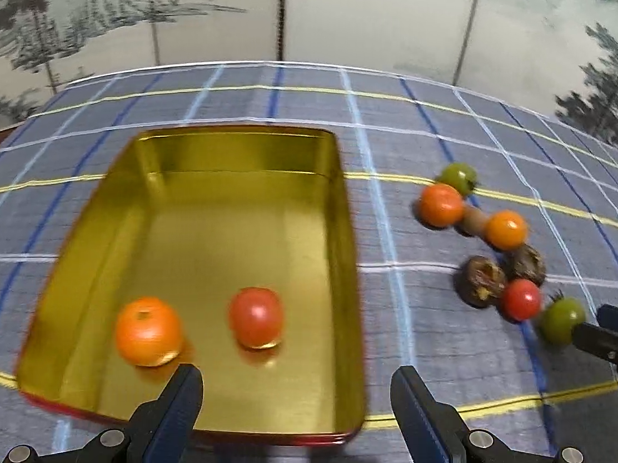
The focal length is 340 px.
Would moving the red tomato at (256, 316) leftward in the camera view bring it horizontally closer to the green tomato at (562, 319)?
no
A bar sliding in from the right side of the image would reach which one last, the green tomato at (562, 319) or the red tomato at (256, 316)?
the red tomato
